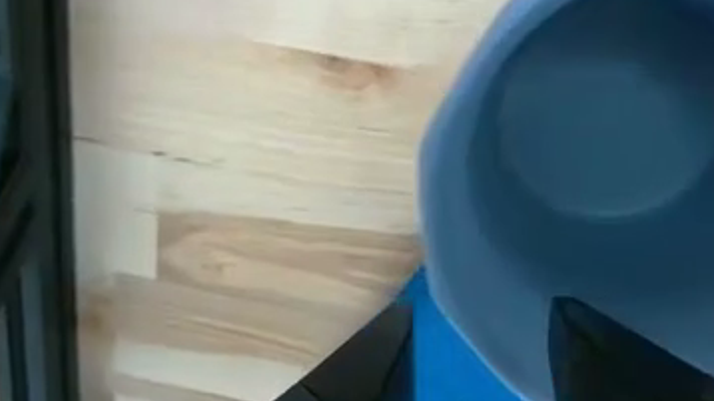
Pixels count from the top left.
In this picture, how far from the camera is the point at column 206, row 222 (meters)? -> 0.228
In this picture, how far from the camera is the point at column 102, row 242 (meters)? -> 0.240
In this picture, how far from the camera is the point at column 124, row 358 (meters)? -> 0.256
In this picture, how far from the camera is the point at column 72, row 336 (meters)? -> 0.252
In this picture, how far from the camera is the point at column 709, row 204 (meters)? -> 0.159
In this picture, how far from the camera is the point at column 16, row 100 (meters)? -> 0.197
